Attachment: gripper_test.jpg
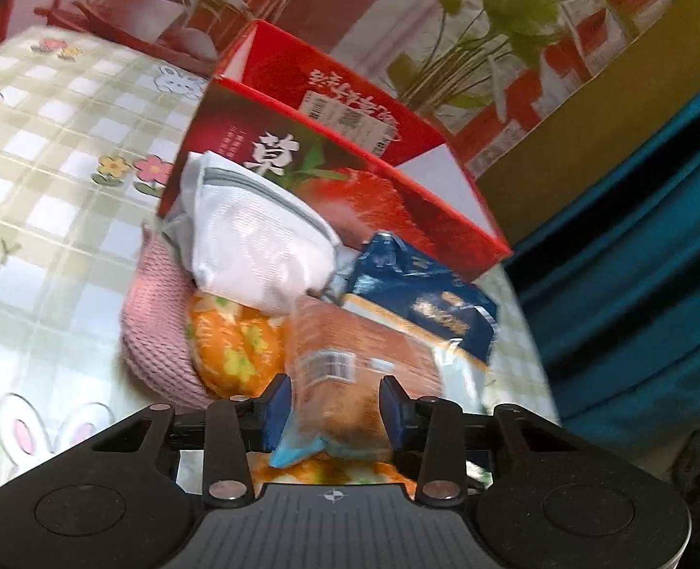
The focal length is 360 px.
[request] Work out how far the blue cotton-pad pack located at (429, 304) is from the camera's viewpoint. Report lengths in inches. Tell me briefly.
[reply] 9.9 inches.
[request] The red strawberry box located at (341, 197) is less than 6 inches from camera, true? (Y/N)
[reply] N.
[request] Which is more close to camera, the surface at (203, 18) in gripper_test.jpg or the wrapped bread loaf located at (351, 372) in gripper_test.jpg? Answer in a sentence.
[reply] It looks like the wrapped bread loaf located at (351, 372) in gripper_test.jpg is nearer.
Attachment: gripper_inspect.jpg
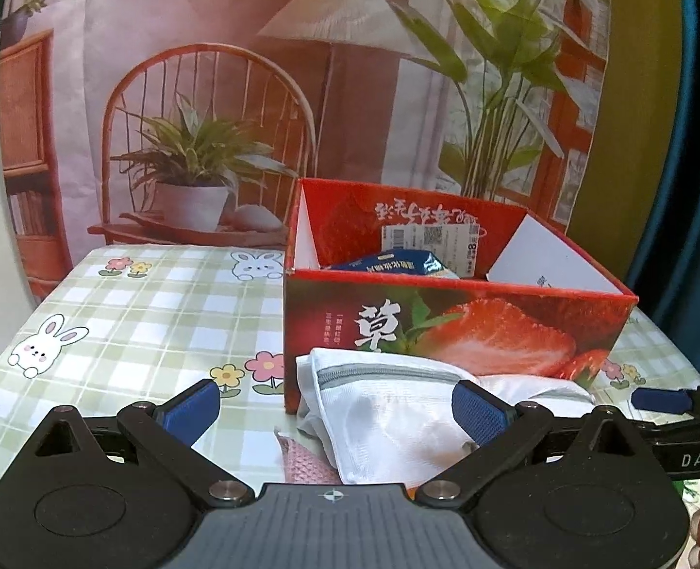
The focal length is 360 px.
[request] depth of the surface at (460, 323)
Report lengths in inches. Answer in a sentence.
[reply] It's roughly 9.3 inches from the lens.
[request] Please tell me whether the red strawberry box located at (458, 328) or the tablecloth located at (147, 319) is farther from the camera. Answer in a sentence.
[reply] The tablecloth is further away.
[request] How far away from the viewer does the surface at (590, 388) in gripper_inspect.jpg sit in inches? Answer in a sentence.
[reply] The camera is 12.9 inches from the surface at (590, 388) in gripper_inspect.jpg.
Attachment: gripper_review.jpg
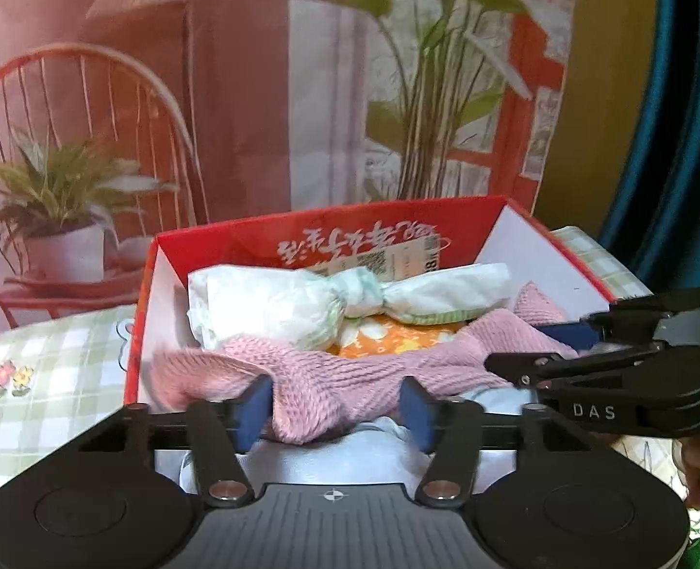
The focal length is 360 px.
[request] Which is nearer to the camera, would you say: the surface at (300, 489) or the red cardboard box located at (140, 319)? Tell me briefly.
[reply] Closer: the surface at (300, 489)
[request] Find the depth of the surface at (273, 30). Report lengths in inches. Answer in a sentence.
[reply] The camera is 12.0 inches from the surface at (273, 30).
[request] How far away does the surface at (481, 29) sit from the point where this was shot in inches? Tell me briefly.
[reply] 13.5 inches, roughly.
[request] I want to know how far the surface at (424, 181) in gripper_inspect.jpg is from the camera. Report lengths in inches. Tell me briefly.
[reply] 23.2 inches.
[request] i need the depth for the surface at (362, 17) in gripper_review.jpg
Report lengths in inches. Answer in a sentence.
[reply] I'd say 12.4 inches.
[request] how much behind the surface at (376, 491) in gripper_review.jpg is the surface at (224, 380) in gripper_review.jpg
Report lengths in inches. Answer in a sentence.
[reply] Depth difference is 3.8 inches.
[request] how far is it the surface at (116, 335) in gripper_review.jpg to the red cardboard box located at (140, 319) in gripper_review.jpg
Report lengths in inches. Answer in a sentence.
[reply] I'd say 7.9 inches.
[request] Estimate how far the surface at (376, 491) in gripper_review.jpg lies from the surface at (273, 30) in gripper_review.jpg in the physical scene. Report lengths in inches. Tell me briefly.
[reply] roughly 15.8 inches
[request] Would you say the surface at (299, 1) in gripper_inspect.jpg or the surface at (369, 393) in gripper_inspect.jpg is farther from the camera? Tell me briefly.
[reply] The surface at (299, 1) in gripper_inspect.jpg.
